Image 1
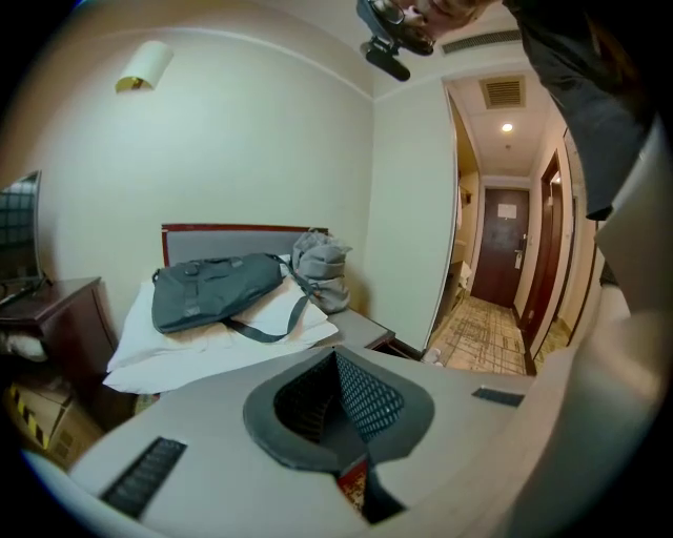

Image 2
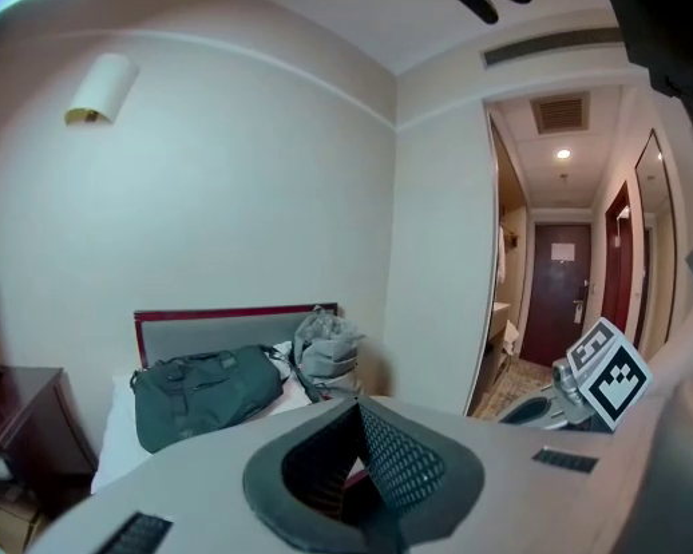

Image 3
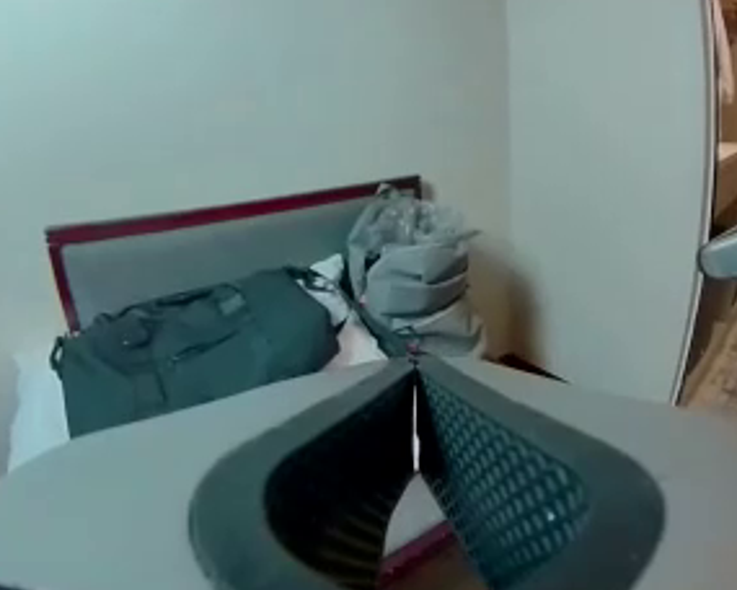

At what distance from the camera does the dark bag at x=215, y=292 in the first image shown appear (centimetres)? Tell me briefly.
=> Looks like 44.9 centimeters.
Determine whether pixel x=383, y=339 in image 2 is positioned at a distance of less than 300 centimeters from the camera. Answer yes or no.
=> yes
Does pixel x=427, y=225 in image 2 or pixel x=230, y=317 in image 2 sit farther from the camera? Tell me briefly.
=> Pixel x=427, y=225 in image 2.
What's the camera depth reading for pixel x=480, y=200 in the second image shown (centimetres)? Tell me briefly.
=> It's 91.6 centimeters away.
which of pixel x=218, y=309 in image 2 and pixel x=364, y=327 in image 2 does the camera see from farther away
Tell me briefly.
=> Pixel x=364, y=327 in image 2.
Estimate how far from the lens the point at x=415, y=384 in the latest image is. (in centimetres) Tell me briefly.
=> 11.2 centimeters from the camera.
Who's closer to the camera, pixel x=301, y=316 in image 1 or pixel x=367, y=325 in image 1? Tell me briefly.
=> That's pixel x=301, y=316 in image 1.
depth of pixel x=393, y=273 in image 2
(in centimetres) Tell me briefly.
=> Roughly 134.3 centimeters.
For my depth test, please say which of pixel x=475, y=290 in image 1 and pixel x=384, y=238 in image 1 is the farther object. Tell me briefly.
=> That's pixel x=475, y=290 in image 1.
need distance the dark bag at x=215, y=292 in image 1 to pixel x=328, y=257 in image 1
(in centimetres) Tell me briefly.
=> It's about 45.2 centimeters.
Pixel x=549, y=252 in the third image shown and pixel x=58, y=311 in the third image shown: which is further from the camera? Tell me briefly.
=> Pixel x=549, y=252 in the third image shown is the farther one.
